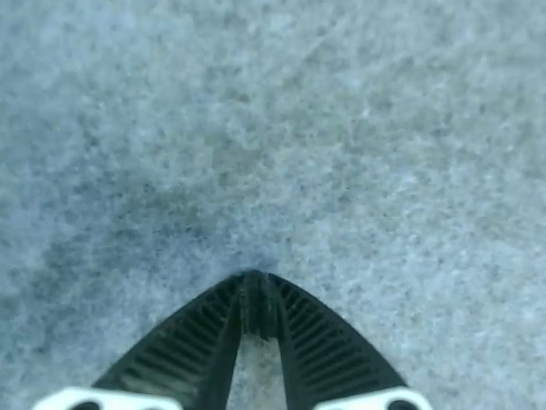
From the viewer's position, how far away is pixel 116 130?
11.4 cm

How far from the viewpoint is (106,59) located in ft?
0.364

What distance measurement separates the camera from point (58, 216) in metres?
0.119

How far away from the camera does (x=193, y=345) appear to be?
0.092 meters

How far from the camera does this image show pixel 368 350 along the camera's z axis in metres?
0.089

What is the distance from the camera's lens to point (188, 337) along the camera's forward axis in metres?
0.094

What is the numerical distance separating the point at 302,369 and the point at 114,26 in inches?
3.94

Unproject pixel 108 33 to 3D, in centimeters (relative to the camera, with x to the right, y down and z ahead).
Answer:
(-4.5, -4.7, 11.0)

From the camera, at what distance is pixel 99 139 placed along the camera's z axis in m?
0.115

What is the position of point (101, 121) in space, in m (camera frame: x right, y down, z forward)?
(-0.048, -0.024, 0.114)

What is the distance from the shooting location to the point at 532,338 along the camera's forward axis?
0.116 metres

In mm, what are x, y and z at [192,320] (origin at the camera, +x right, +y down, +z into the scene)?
(-20, 28, 98)

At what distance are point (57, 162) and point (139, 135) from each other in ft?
0.081

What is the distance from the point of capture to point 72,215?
119 millimetres

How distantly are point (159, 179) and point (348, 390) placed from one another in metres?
0.075

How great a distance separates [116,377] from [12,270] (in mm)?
63
